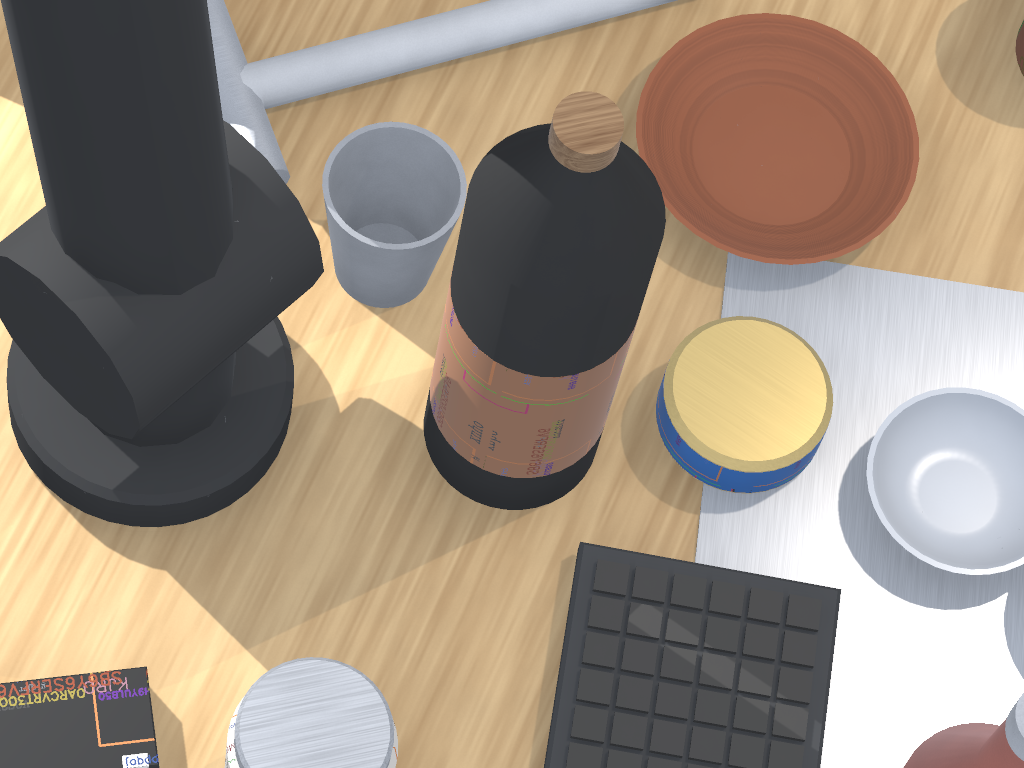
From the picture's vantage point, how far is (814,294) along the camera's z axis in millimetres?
1724

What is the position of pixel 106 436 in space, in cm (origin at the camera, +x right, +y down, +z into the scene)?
(-19.5, 2.5, 161.4)

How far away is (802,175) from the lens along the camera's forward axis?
1749mm

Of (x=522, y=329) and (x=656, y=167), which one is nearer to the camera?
(x=522, y=329)

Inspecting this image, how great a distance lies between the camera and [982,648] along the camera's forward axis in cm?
165.1

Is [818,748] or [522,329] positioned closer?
[522,329]

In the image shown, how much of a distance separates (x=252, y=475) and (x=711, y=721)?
0.25m

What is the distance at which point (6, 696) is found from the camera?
1.56 metres

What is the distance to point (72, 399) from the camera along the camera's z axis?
5.089 feet

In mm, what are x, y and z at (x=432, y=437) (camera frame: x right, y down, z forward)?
(-39, 26, 1648)

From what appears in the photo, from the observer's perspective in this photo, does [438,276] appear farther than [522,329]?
Yes

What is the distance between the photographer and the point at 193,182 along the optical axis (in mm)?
1426

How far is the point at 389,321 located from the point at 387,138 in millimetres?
99

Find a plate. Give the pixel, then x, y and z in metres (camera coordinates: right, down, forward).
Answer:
[778,138], at (0.139, -0.128, 1.757)

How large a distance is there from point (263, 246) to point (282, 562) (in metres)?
0.20

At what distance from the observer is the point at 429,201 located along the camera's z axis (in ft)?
5.52

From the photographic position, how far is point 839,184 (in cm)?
174.9

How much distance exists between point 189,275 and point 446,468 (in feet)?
0.73

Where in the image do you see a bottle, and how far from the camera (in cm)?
(542, 306), 145.6 cm
